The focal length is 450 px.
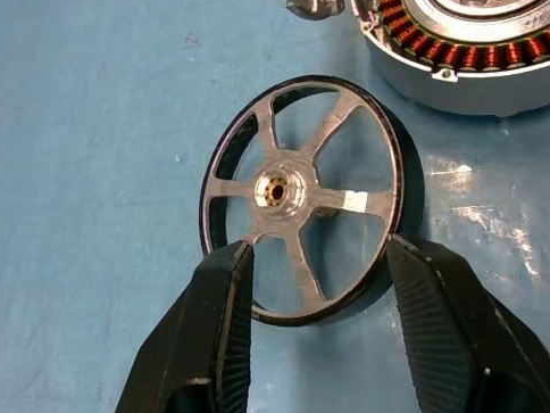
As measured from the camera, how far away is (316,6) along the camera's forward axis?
132 mm

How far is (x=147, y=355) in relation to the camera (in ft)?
0.228

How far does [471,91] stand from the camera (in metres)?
0.131

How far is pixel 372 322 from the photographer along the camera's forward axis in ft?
0.454

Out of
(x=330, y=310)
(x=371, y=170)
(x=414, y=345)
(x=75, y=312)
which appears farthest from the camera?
(x=75, y=312)

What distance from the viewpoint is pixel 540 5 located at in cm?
12.4

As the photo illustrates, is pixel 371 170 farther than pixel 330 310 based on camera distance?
Yes

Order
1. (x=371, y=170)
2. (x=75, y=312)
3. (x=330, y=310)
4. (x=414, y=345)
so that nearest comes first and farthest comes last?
(x=414, y=345)
(x=330, y=310)
(x=371, y=170)
(x=75, y=312)

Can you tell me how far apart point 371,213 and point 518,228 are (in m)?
0.048

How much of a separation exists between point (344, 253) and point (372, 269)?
1.12 inches

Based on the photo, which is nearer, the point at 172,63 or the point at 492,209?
the point at 492,209

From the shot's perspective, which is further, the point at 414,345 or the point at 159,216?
the point at 159,216

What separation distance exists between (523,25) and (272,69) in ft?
0.331

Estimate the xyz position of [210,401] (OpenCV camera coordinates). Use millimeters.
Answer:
(-9, 28, 64)

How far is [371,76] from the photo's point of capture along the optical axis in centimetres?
17.3

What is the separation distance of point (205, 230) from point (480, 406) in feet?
0.385

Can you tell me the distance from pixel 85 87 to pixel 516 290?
229 millimetres

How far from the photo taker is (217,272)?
0.085 metres

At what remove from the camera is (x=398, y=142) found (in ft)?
0.428

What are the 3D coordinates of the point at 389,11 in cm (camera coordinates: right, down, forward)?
(3.8, -6.5, 14.5)

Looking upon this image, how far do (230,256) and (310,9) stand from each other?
8.1cm

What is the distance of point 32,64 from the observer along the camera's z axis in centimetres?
27.3

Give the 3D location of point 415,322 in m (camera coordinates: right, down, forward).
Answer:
(0.028, 0.024, 0.090)
